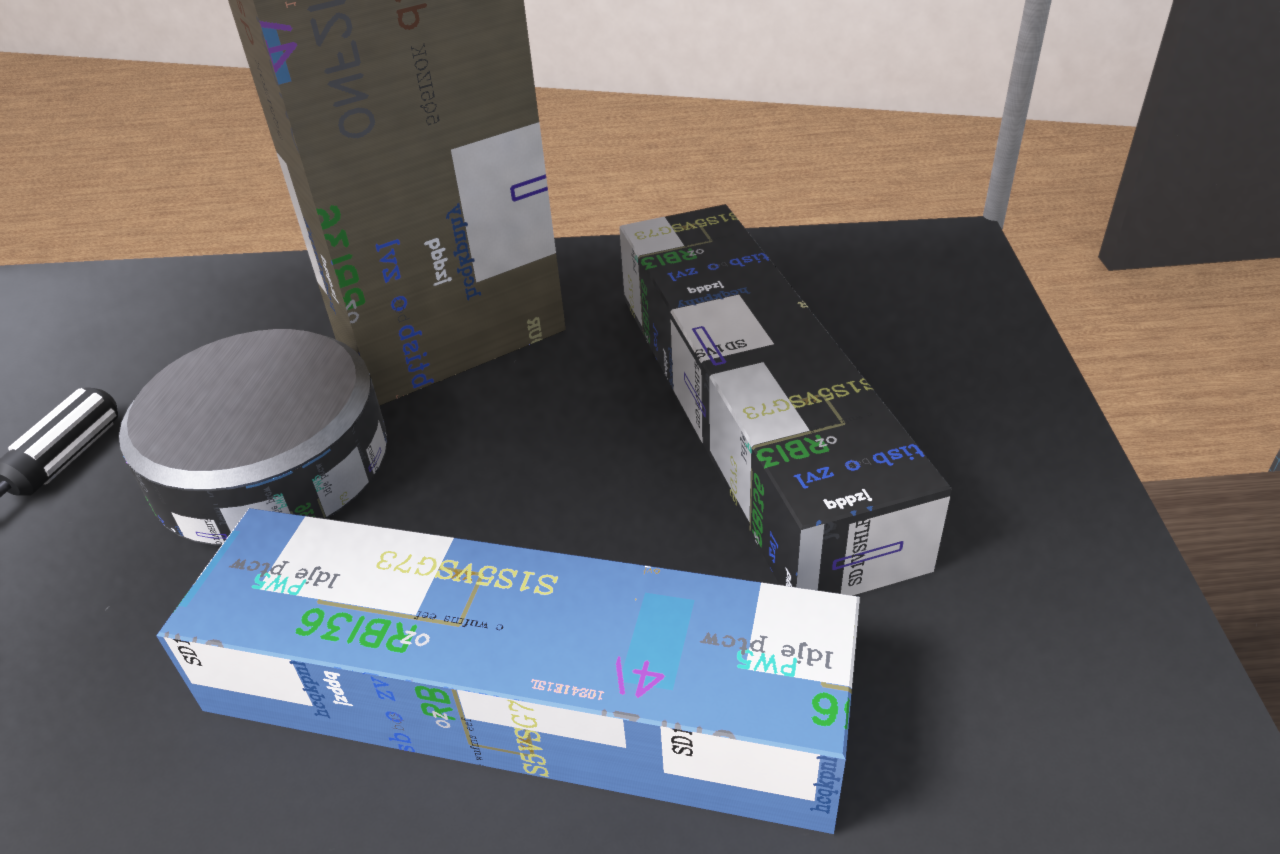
In this picture, how far from the camera is the spot at pixel 1059,811?
=> 25.1 cm
Measure the box located at 529,662 to the spot at pixel 91,15, straight line.
=> 479.5 cm
How do the spot at pixel 1001,645 and the screwdriver located at 56,441 compare, which is closer to the camera?
=> the spot at pixel 1001,645
Is the separation between the can located at 254,432 and the camera under 60 cm?
=> yes
